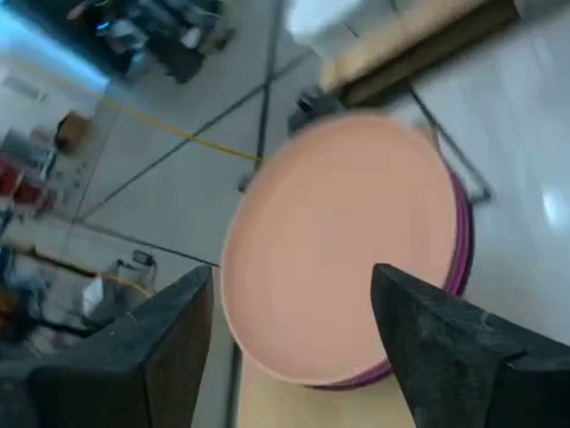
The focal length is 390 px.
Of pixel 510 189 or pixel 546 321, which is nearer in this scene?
pixel 546 321

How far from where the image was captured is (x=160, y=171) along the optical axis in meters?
2.852

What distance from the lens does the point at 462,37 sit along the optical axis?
479 millimetres

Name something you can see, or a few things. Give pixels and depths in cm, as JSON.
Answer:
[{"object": "peach plate", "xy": [344, 238], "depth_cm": 27.2}]

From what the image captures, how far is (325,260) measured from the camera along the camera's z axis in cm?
27.8

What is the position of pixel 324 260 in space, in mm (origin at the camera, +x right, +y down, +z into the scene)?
(28, 34, 278)

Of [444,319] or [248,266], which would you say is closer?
[444,319]

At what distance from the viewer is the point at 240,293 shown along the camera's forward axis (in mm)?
290

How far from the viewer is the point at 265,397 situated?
291 millimetres

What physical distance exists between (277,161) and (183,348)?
0.237 metres

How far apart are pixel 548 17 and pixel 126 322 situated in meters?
0.519

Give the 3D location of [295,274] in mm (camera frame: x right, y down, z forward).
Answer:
(7, 45, 287)

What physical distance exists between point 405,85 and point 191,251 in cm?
179.5

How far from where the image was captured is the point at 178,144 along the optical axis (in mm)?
2797

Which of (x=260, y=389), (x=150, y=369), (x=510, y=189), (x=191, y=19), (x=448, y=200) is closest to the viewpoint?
(x=150, y=369)

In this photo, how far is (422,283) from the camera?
89 millimetres

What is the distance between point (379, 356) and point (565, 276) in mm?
202

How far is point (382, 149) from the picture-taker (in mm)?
251
